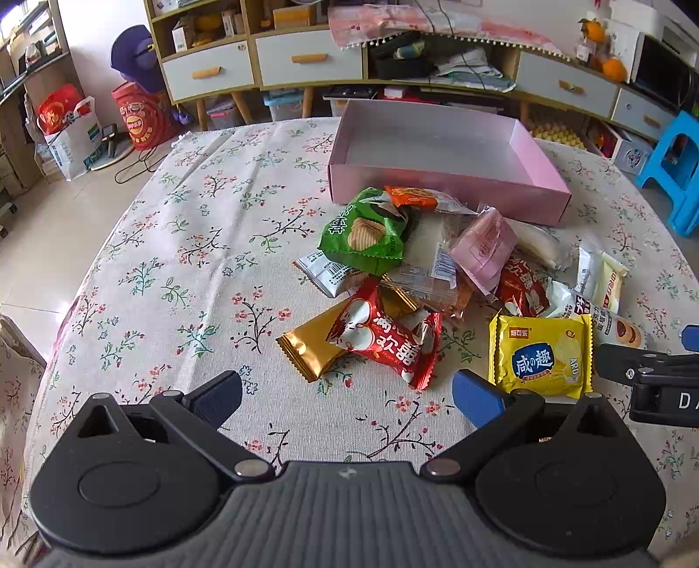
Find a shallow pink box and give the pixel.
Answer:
[441,188]

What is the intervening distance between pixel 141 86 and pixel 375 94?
96.6 centimetres

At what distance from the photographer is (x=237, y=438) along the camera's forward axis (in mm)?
192

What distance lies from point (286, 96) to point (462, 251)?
1148mm

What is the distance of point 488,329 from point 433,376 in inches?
2.40

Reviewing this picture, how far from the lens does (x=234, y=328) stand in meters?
0.243

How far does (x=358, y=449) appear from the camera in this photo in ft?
0.611

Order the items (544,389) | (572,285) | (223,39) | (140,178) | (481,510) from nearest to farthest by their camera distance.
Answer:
(481,510), (544,389), (572,285), (223,39), (140,178)

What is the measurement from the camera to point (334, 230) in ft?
0.715

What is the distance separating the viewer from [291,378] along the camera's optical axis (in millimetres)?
217

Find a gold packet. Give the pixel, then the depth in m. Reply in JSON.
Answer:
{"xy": [310, 345], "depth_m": 0.220}

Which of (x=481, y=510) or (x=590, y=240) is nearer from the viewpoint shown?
(x=481, y=510)

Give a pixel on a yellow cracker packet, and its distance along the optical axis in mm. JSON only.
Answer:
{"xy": [540, 356], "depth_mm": 189}

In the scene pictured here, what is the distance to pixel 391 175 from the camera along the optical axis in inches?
11.08

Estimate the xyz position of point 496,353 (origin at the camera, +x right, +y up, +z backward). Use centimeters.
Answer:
(10.1, -3.8, -20.0)

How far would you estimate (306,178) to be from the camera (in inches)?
13.89

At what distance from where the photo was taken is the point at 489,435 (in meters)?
0.070

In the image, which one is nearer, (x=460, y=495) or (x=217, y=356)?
(x=460, y=495)

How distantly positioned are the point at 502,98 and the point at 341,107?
1.958 feet

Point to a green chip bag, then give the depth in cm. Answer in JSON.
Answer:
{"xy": [363, 234], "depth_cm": 21.5}

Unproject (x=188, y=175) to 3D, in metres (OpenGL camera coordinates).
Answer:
(-0.215, 0.165, -0.385)

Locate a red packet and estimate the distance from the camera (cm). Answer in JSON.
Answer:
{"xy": [387, 339], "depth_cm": 20.1}
